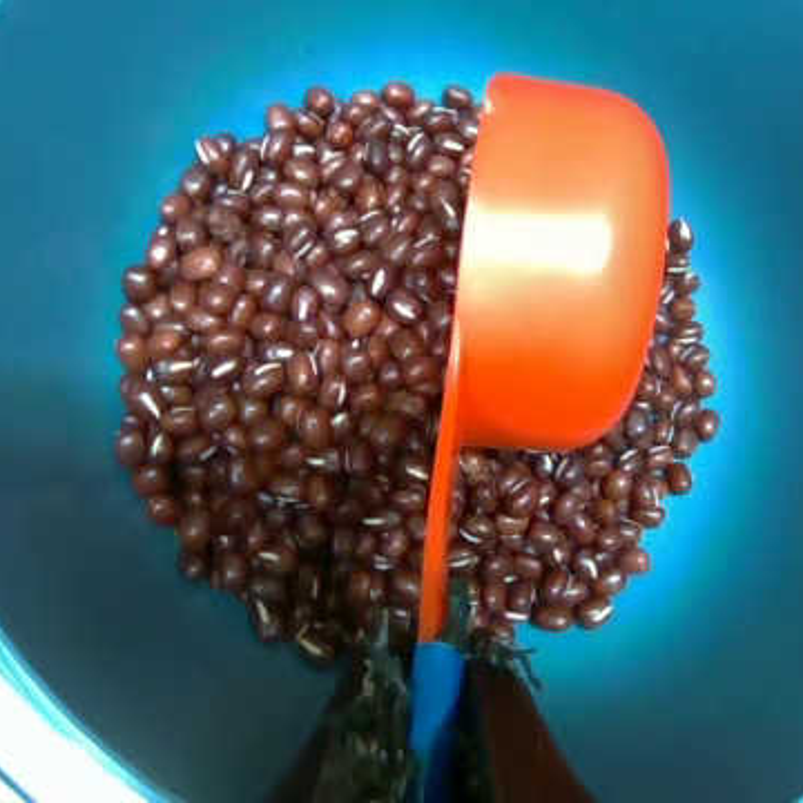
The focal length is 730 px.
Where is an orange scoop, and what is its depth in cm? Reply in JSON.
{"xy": [565, 215], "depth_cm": 9.8}
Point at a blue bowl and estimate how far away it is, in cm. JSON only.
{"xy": [768, 661], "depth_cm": 12.5}
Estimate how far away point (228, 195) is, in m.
0.148
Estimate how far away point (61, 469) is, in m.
0.115
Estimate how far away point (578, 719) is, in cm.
12.8
